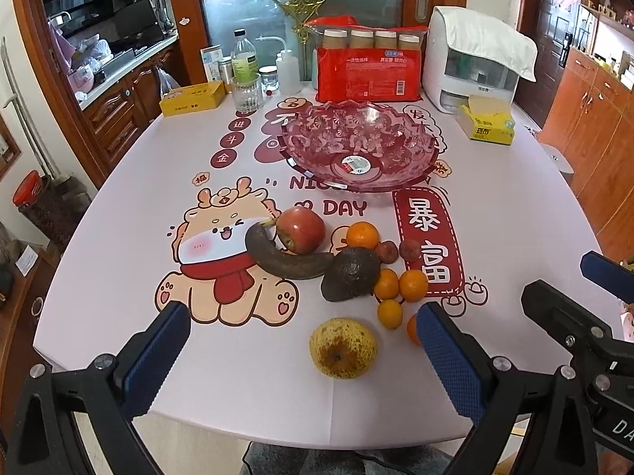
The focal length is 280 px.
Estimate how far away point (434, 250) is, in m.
0.376
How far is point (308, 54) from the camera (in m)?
0.735
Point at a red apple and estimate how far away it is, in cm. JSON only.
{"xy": [300, 227], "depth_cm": 34.8}
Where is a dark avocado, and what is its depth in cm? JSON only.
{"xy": [352, 275], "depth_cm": 29.7}
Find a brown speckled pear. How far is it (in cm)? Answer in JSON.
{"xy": [342, 346], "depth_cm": 25.1}
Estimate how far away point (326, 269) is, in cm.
32.4
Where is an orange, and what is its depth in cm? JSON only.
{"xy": [414, 281], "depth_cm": 31.2}
